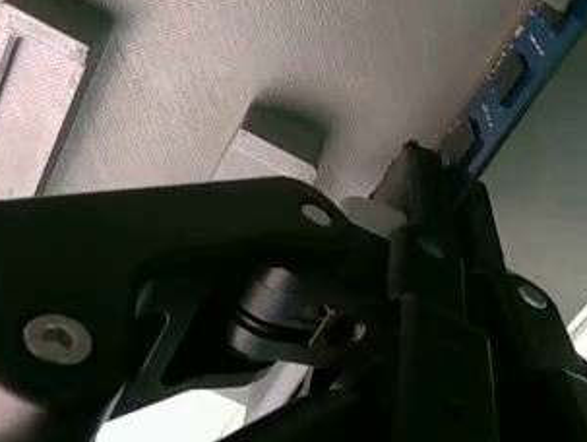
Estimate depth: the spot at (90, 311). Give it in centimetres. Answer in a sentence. Seen from the camera, the spot at (90, 311) lies at a depth of 8.2 centimetres.
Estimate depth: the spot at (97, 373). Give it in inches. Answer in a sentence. The estimated depth of the spot at (97, 373) from the camera is 3.0 inches.
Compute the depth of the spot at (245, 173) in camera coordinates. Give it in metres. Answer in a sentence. The depth of the spot at (245, 173) is 0.155 metres.
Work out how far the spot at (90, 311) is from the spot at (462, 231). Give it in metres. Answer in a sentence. The distance of the spot at (90, 311) from the spot at (462, 231) is about 0.081 metres.
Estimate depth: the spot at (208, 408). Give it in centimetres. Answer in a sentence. Looking through the camera, the spot at (208, 408) is about 20.7 centimetres away.
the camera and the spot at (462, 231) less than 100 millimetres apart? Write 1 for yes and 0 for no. 0
